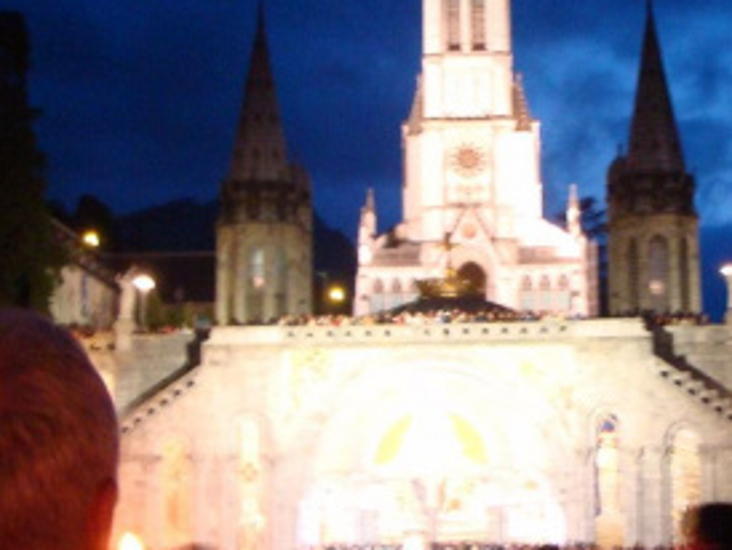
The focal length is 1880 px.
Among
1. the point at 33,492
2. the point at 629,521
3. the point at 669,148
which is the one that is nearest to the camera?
the point at 33,492

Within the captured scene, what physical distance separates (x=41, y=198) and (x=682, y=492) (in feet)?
62.4

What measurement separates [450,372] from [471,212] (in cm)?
2841

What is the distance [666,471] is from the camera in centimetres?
4590

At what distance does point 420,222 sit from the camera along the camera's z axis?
77.8 metres

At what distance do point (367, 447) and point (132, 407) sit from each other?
19.9ft

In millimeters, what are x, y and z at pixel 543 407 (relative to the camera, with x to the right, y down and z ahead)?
(4453, 3321, 47034)

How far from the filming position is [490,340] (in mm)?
47529

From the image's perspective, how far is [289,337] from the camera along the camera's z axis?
47676mm

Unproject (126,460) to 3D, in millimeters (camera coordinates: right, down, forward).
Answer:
(-5937, 4631, 47690)

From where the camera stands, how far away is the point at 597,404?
4642 centimetres

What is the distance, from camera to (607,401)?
46.4 meters

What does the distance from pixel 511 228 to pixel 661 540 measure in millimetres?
32350

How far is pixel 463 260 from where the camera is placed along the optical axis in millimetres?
75003

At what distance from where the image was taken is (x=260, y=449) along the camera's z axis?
47150 mm

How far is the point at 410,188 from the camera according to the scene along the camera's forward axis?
7958cm

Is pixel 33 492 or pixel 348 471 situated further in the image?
pixel 348 471

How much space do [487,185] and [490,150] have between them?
5.14 feet

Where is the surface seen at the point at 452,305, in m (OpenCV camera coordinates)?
(2.43, 0.86, 52.66)

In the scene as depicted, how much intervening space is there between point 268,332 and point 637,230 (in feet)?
79.8

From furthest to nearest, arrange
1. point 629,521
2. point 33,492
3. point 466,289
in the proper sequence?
point 466,289 > point 629,521 > point 33,492

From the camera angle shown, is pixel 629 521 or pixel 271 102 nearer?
pixel 629 521
